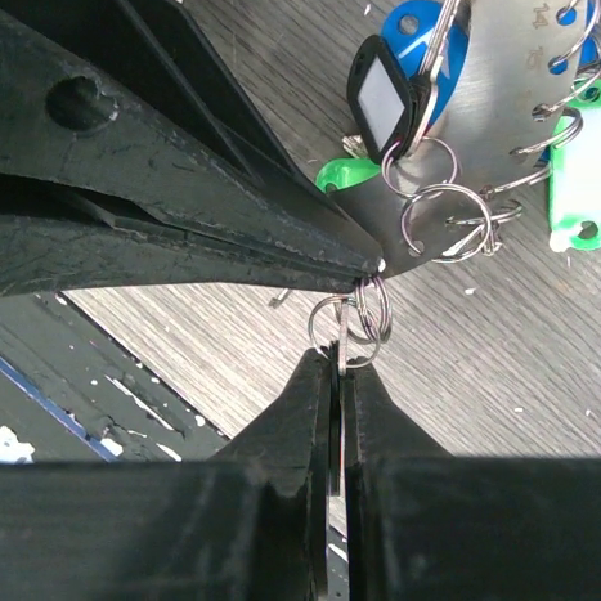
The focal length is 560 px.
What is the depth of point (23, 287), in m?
0.090
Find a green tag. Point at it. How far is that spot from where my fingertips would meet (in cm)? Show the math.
Where the fingertips would meet: at (339, 367), depth ≈ 14.9 cm
Green tag: at (591, 160), depth ≈ 14.7 cm
Forward = object depth - fingertip depth = 14.7 - 14.9 = -0.2 cm
Right of the fingertips ≈ 6.7 cm
Down from the fingertips ≈ -5.5 cm
Distance = √(forward² + right² + down²) = √((-0.2)² + 6.7² + (-5.5)²) = 8.7 cm
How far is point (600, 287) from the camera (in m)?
0.178
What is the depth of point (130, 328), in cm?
24.2
